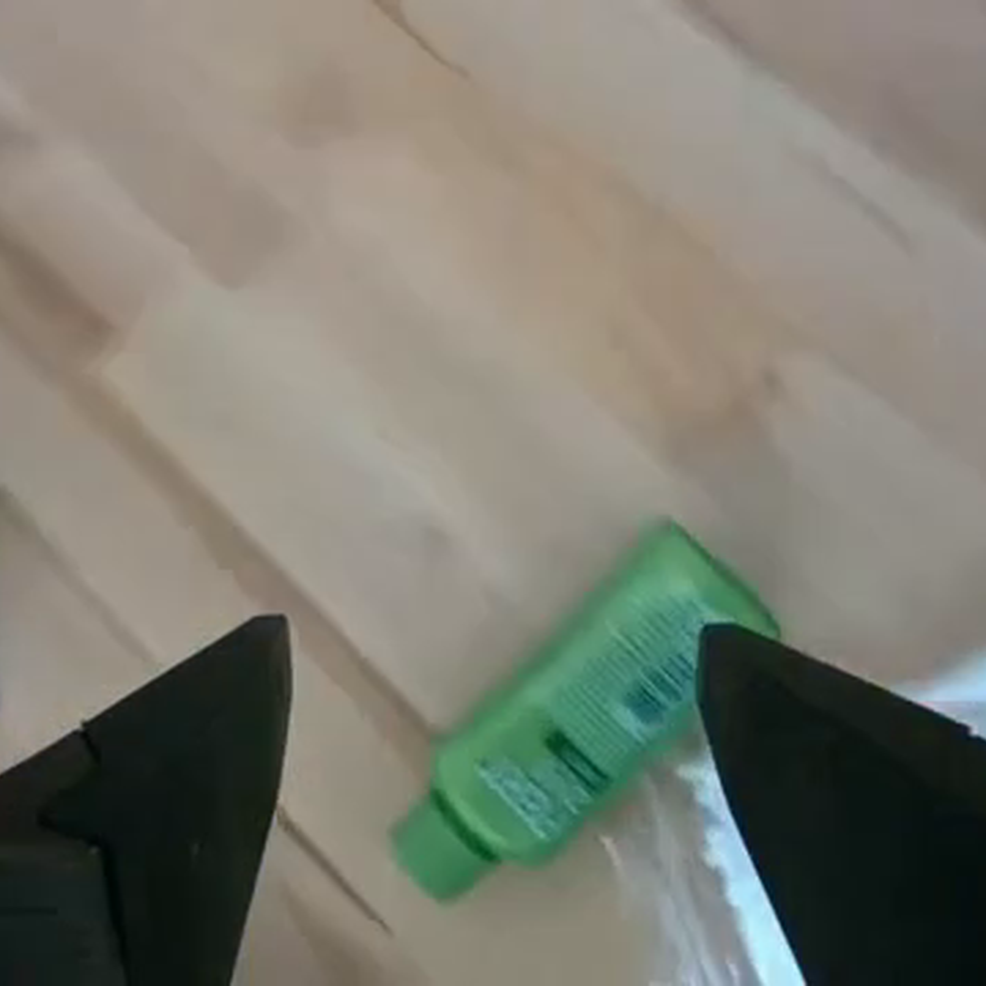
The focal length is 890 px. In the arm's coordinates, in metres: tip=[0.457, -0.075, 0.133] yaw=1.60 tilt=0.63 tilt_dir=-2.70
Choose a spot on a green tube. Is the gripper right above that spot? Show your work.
Green tube: at (584, 716)
Going straight down, the gripper lands at: (579, 675)
Gap right in the picture ≈ 0.000 m
Gap up in the picture ≈ -0.008 m
Picture right, in the arm's axes = (cos(yaw), sin(yaw)) = (cos(1.60), sin(1.60)) = (-0.029, 1.000)
Picture up, in the arm's axes = (-sin(yaw), cos(yaw)) = (-1.000, -0.029)
Move = gap right × picture right + gap up × picture up = 0.000 × (-0.029, 1.000) + (-0.008) × (-1.000, -0.029) = (0.008, 0.000) m
Goal = tip + move = (0.457, -0.075) + (0.008, 0.000) = (0.465, -0.075) m
Distance to move = √(0.008² + 0.000²) = 0.008 m
Lined up (within 0.02 m)? 0.008 < 0.02, so yes
